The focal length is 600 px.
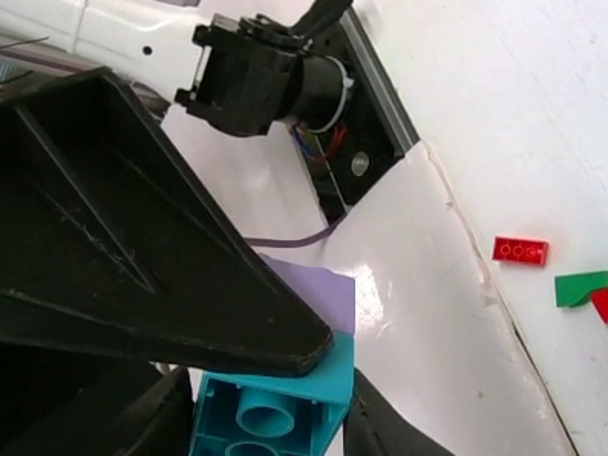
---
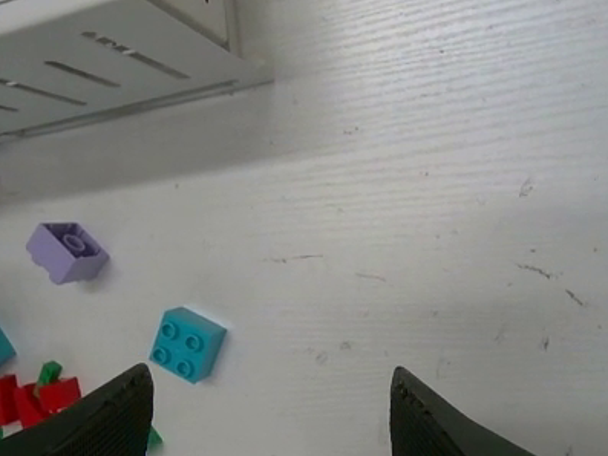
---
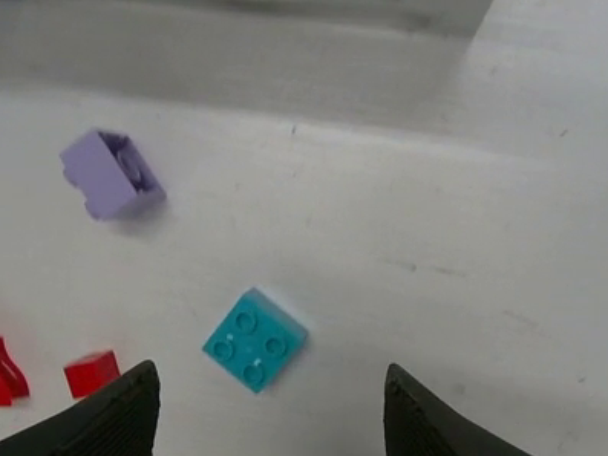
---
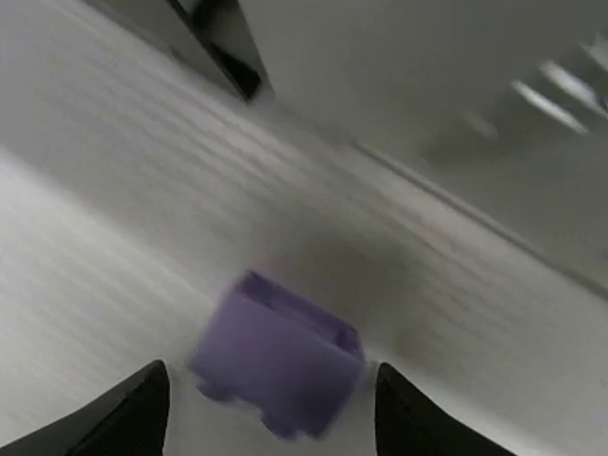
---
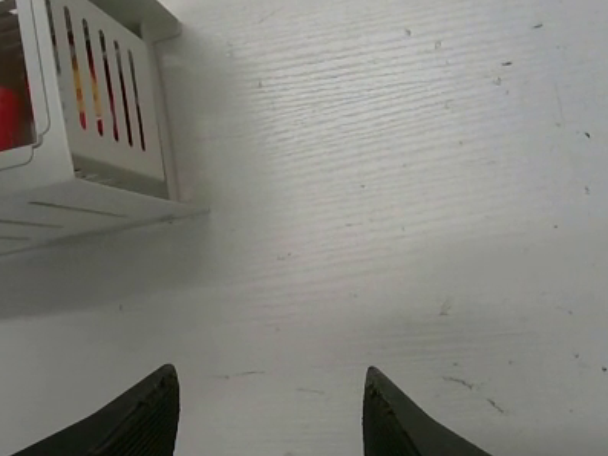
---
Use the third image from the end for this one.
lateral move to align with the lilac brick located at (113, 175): Left by 6.6 cm
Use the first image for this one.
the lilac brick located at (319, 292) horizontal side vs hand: Right
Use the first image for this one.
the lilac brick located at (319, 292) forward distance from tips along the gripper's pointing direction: 1.4 cm
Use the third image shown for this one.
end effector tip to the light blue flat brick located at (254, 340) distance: 10.5 cm
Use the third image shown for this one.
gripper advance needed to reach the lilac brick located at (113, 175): 10.9 cm
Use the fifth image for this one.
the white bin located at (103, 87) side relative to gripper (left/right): Left
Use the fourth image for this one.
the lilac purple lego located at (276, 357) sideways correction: Right by 0.3 cm
